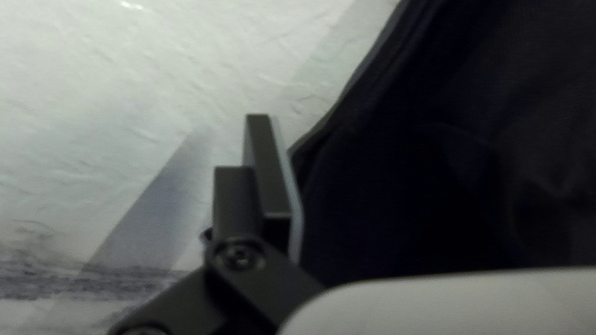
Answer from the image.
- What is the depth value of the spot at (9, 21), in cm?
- 12.5 cm
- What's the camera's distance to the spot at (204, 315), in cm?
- 10.3 cm
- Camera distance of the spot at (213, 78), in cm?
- 16.2 cm
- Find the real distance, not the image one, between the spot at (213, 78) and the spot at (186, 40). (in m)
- 0.014 m
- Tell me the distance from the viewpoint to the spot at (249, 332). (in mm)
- 102 mm
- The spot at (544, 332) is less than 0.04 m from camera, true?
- No
